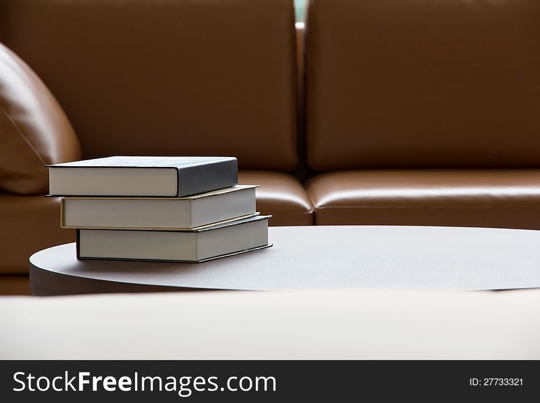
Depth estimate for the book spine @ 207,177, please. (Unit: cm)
approximately 153.5 cm
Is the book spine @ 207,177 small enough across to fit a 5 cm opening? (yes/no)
yes
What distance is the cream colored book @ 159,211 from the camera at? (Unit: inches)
approximately 59.1 in
